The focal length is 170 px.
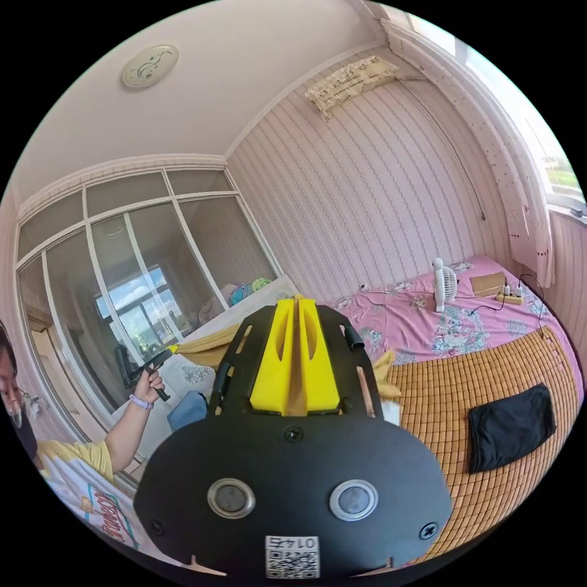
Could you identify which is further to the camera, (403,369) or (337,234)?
(337,234)

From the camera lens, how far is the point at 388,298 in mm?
1346

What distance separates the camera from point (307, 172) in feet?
4.872

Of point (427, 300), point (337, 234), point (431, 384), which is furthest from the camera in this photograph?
point (337, 234)

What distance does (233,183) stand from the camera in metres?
1.922

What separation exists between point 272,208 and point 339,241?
89.6 cm

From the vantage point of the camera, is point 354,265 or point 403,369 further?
point 354,265

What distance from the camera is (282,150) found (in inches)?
57.76

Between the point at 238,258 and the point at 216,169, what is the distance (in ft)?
4.473

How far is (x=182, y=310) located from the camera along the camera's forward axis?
136.9cm

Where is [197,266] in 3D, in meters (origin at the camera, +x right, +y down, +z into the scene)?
(-0.965, -0.326, 1.530)

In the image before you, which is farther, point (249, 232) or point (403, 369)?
point (249, 232)

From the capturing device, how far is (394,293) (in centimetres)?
135.6

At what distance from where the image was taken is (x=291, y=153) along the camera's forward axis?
1.446 m

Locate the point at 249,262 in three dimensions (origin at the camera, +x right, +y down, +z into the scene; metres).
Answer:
(-0.542, -0.445, 2.023)

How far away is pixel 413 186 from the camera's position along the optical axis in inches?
42.63

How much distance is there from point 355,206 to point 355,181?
0.822ft

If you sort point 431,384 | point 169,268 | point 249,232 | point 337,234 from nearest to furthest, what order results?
point 431,384
point 169,268
point 337,234
point 249,232

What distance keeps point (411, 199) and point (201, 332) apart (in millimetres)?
2135

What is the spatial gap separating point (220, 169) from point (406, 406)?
9.743 ft

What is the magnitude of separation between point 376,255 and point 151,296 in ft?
6.949

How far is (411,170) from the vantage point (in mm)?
1023

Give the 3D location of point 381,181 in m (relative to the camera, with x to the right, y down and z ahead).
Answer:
(0.788, -1.050, 1.206)
